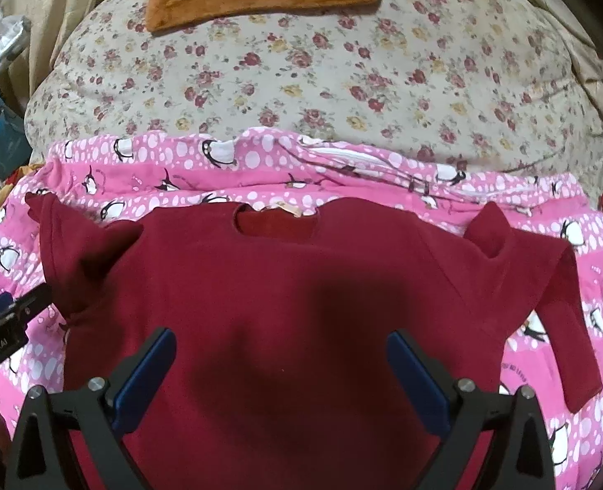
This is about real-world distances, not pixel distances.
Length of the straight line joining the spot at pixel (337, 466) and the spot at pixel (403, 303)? about 11.8 centimeters
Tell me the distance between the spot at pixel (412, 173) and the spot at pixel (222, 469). about 35.2 centimeters
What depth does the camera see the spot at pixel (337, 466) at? about 10.4 centimeters
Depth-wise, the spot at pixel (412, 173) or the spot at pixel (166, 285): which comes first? the spot at pixel (166, 285)
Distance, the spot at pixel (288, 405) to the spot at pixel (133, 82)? about 54.0 centimeters
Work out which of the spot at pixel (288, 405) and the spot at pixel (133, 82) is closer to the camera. the spot at pixel (288, 405)
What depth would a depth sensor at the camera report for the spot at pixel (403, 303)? about 16.9 centimeters
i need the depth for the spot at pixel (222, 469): about 10.0 centimeters
